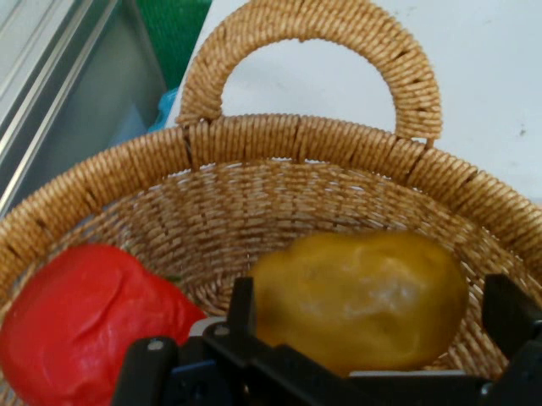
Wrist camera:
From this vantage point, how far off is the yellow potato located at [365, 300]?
7.4 in
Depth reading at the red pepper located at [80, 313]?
7.1 in
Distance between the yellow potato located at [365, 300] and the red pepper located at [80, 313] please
4.0 in
